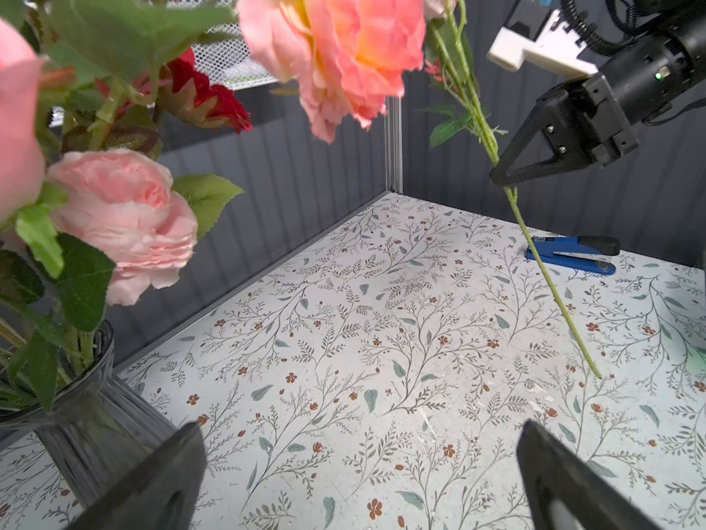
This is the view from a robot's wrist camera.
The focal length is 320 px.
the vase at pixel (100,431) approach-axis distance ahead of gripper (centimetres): 11.1
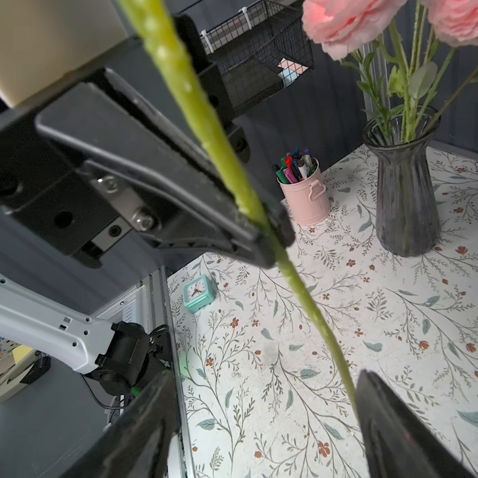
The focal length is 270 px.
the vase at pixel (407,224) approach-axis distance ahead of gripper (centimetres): 33.0
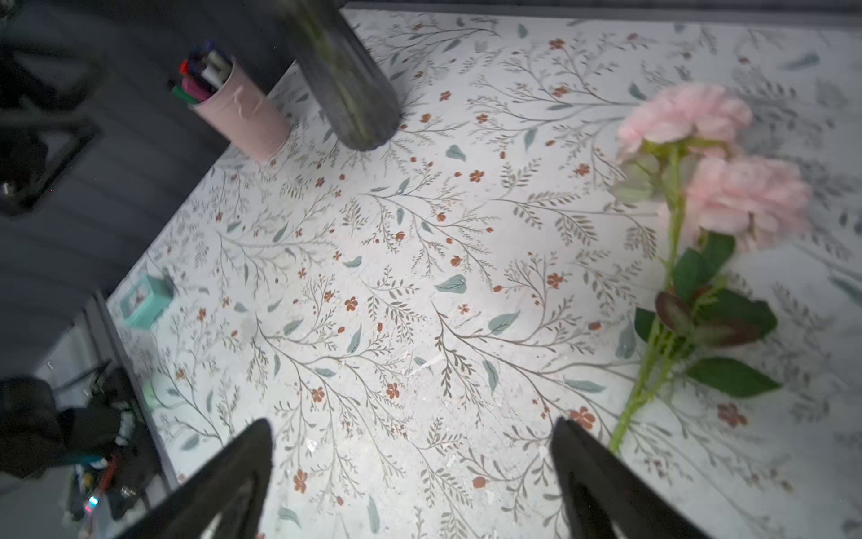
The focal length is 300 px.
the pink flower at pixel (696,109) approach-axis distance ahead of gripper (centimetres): 17.5
